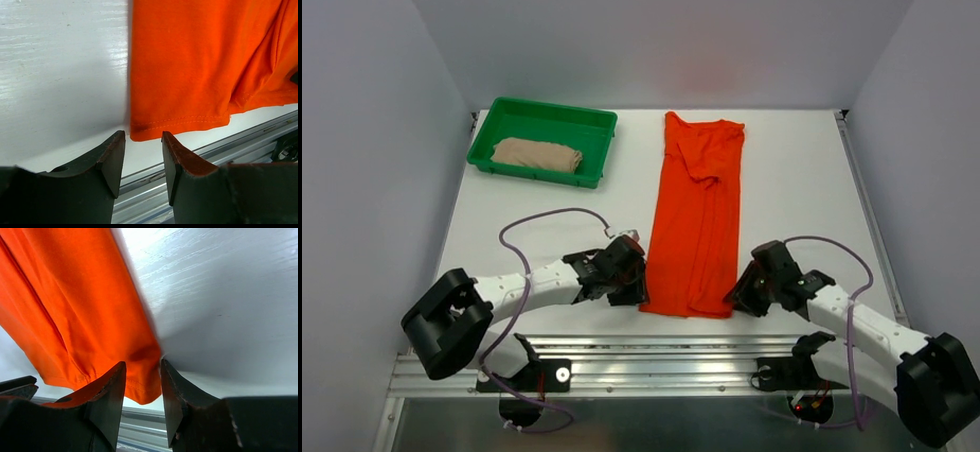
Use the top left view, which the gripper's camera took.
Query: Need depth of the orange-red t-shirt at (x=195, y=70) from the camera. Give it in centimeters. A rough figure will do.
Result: About 16 cm from the camera.
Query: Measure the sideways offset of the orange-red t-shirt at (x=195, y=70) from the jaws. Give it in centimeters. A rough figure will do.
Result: 5 cm right, roughly.
